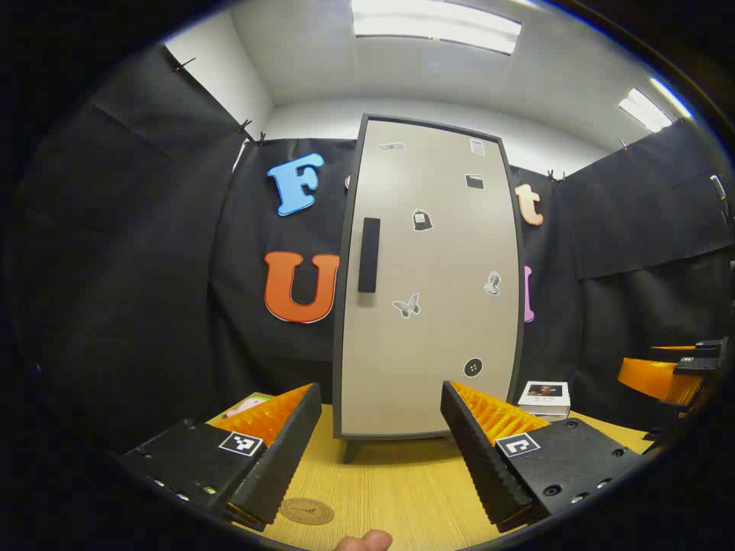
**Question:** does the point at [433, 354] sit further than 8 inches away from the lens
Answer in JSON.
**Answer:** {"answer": true}

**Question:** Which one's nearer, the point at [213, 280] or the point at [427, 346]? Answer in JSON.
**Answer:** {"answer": "point at [427, 346]"}

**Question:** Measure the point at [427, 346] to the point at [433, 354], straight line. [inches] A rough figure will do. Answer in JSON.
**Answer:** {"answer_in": 1}

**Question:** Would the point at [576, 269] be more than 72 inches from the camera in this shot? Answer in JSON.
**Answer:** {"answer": false}

